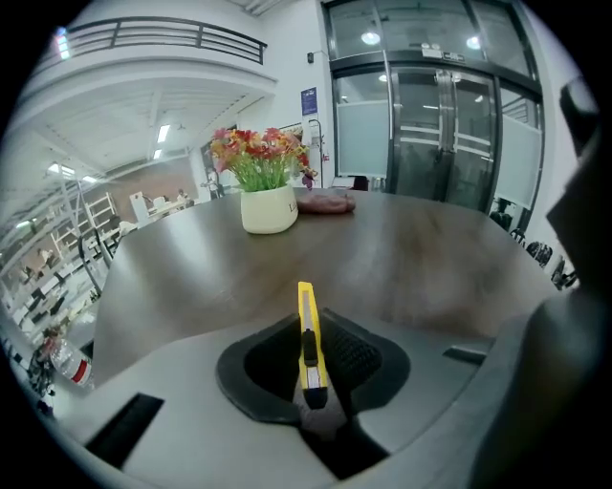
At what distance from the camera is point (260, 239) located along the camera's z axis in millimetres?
262

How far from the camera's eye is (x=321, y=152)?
192.8cm

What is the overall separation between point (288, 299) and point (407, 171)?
8.385ft

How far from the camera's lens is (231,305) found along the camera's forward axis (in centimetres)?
13.6

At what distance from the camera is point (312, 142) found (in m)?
2.05

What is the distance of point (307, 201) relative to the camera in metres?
0.36

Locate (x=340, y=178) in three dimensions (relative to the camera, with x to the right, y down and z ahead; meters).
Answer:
(0.504, -1.072, 2.216)

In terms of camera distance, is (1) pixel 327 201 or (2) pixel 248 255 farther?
(1) pixel 327 201

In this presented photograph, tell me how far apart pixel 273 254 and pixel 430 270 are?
0.730ft

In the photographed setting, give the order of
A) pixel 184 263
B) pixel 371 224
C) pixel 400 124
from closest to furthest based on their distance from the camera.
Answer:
1. pixel 184 263
2. pixel 371 224
3. pixel 400 124

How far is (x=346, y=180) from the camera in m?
2.16

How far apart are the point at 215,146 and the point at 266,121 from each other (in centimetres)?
319.7

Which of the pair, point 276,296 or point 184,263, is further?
point 184,263

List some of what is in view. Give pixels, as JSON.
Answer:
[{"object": "utility knife", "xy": [307, 329]}]

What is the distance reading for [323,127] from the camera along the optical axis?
1.91m

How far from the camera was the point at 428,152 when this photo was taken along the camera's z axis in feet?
5.03

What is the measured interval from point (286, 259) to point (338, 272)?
7.6 centimetres

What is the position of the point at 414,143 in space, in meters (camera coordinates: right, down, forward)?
(1.529, -1.466, 1.588)
